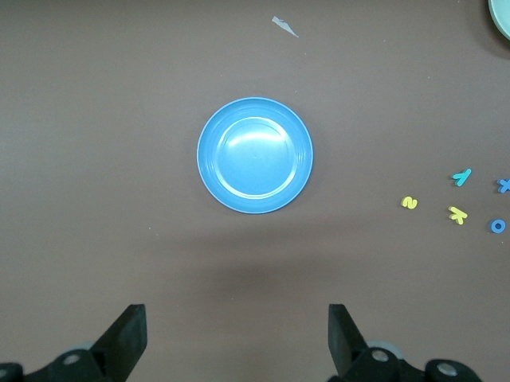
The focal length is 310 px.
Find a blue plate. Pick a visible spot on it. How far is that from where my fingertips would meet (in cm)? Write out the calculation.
Where the fingertips would meet: pixel (238, 311), depth ≈ 16.4 cm
Blue plate: pixel (253, 151), depth ≈ 54.1 cm
Forward = object depth - fingertip depth = 54.1 - 16.4 = 37.7 cm
Right of the fingertips ≈ 0.4 cm
Down from the fingertips ≈ -13.7 cm
Total distance = sqrt(forward^2 + right^2 + down^2) = sqrt(37.7^2 + 0.4^2 + (-13.7)^2) = 40.1 cm
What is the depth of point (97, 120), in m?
0.547
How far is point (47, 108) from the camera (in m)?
0.547
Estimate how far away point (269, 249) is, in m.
0.565
